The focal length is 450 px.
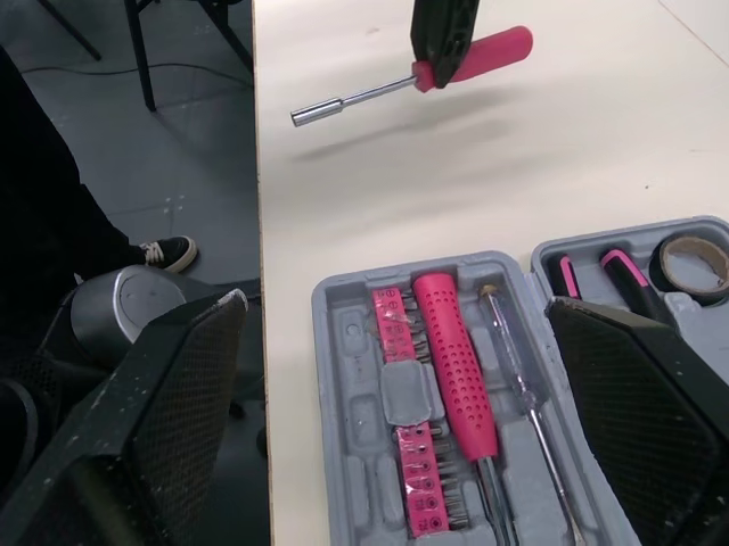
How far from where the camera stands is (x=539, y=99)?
353 mm

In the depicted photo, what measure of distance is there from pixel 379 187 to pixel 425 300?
0.363 ft

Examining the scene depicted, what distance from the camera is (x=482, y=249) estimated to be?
0.28 m

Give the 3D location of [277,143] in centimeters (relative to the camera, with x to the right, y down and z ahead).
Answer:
(-7.3, -10.9, 36.3)

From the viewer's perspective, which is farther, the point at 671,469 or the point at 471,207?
the point at 471,207

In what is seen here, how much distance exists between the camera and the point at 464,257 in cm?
25.6

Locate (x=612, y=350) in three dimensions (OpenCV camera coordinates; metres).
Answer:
(0.042, 0.013, 0.076)

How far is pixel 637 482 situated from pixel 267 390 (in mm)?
206

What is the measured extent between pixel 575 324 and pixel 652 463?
30mm

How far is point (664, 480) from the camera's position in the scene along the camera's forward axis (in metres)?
0.07

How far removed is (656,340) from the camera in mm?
69

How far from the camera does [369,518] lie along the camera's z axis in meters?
0.20

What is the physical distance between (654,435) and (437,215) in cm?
24.5

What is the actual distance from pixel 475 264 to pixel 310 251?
0.11m

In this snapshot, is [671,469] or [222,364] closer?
[671,469]

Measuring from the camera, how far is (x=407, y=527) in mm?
194

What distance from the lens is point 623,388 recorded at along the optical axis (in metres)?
0.07

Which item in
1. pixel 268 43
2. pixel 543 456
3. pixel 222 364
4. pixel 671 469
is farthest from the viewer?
pixel 268 43

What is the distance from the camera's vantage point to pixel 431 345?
23.9 centimetres

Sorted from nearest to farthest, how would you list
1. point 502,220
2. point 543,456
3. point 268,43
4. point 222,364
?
point 222,364 < point 543,456 < point 502,220 < point 268,43

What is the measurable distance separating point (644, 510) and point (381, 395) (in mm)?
166

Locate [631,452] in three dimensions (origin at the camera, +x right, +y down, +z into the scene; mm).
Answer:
(43, 29, 72)
